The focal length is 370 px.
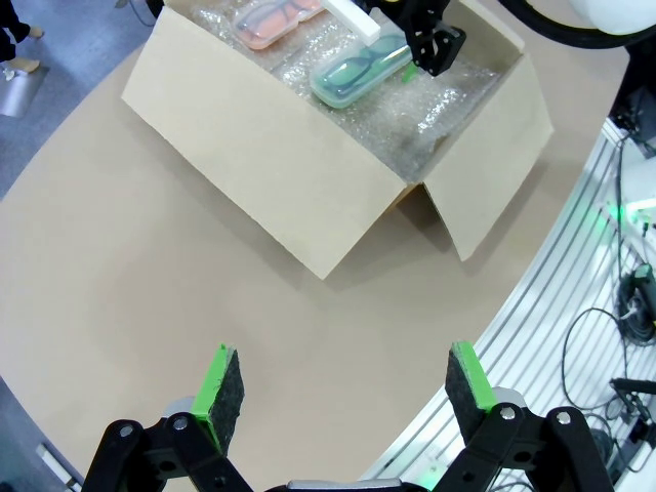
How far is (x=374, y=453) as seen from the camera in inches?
14.98

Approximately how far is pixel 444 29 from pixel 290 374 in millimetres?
392

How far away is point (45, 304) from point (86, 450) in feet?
0.623

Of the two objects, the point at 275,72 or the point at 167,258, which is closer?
the point at 167,258

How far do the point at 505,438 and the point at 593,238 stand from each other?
72.2cm

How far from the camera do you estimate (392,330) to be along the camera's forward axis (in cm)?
40.3

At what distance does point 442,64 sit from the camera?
34.2cm

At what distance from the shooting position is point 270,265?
1.314 ft

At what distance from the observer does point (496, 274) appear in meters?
0.423

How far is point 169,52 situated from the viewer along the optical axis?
34.6 centimetres

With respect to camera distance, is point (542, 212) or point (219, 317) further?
point (542, 212)

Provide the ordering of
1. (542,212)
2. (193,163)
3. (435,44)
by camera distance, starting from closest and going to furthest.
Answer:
1. (435,44)
2. (193,163)
3. (542,212)

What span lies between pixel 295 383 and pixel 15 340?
0.377 metres

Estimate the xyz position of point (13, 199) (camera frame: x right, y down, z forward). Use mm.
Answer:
(-433, -72, 377)

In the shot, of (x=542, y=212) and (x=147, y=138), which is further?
(x=542, y=212)

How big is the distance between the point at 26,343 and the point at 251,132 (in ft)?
1.290

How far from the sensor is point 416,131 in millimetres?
423

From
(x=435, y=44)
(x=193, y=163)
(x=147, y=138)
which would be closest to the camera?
(x=435, y=44)

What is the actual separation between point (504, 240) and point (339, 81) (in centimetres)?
28.2

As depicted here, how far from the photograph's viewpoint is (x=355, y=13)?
0.870 ft

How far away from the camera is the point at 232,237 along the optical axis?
0.401 m

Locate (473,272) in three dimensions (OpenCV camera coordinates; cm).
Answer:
(17.4, 2.4, 42.1)

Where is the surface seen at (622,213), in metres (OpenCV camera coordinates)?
(0.630, -0.081, 0.613)
